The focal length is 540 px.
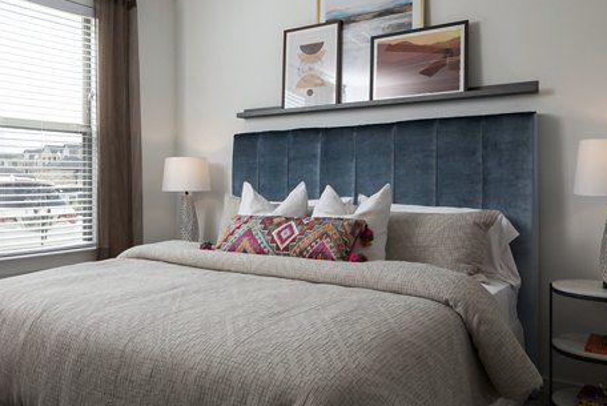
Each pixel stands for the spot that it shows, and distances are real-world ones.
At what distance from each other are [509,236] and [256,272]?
50.8 inches

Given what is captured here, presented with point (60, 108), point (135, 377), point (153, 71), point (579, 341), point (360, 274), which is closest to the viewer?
point (135, 377)

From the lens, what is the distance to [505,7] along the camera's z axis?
2.96m

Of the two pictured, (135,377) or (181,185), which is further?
(181,185)

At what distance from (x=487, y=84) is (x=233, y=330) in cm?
220

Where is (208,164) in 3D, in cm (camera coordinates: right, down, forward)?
(-74, -30, 409)

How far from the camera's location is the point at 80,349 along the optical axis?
1554mm

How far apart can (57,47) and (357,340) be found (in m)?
3.07

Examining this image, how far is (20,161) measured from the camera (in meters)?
3.30

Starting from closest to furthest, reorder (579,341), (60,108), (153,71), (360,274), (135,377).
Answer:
1. (135,377)
2. (360,274)
3. (579,341)
4. (60,108)
5. (153,71)

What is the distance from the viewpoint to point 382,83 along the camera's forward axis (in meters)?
3.29

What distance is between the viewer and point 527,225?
2.78 metres

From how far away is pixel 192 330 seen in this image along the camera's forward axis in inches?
59.6

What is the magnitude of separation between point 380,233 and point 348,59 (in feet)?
4.43

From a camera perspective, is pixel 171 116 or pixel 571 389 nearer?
pixel 571 389

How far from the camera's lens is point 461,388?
1686 millimetres

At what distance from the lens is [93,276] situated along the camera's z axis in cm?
232

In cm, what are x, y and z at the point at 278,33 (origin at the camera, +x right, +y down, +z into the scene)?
(-18, -120, 377)

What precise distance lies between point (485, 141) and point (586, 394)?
128 centimetres

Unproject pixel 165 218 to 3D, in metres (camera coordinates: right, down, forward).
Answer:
(-1.12, 0.13, 4.31)

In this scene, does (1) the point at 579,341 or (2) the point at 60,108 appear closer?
(1) the point at 579,341

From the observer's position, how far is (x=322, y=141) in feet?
11.2

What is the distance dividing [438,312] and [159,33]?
3347 millimetres
